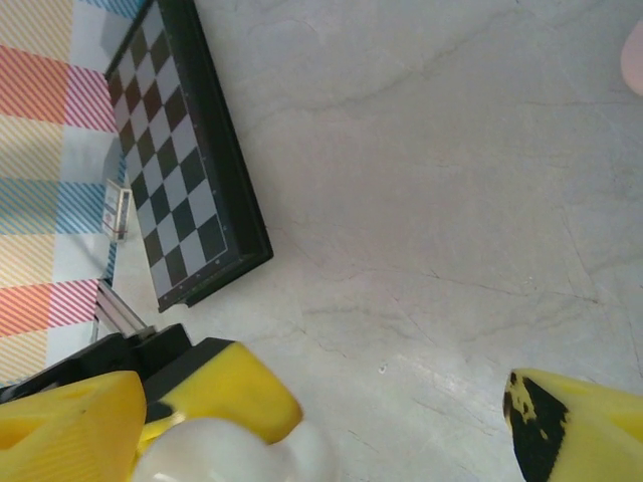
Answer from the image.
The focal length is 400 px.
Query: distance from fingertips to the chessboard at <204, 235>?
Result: 342 millimetres.
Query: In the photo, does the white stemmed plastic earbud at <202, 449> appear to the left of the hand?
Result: Yes.
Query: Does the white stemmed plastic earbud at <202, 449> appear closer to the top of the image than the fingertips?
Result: No.
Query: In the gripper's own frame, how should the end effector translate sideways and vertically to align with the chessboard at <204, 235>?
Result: Left by 120 millimetres and down by 102 millimetres.
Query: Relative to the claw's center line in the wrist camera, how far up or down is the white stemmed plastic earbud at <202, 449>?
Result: Down by 11 millimetres.
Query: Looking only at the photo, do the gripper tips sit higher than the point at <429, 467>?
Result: Yes.
